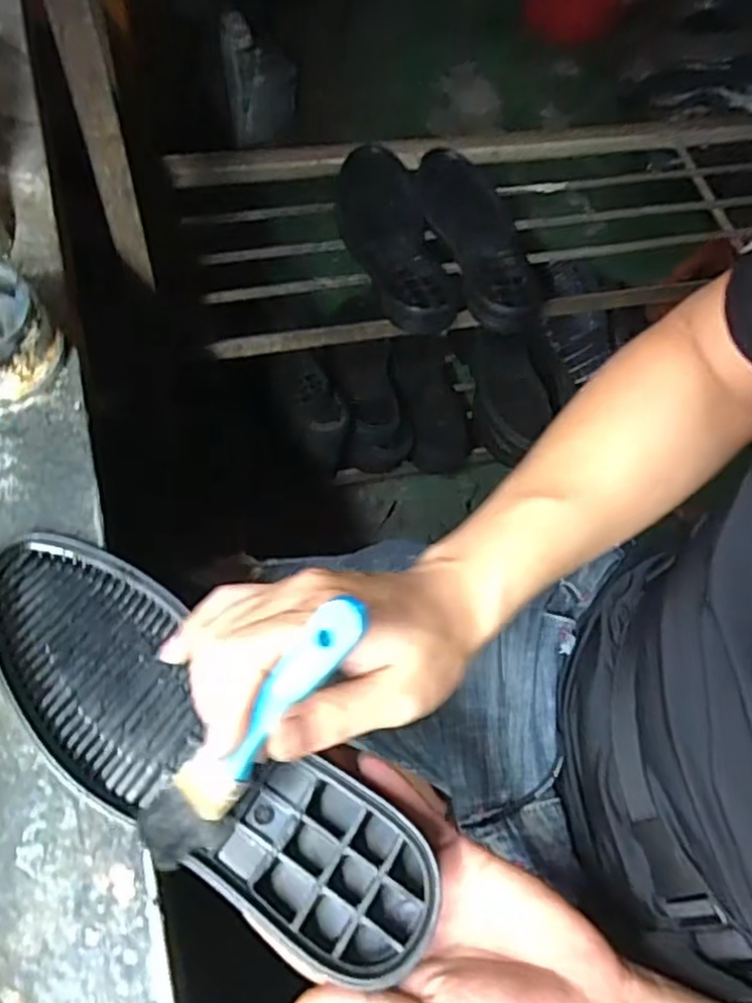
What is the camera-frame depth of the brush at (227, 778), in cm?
29.1
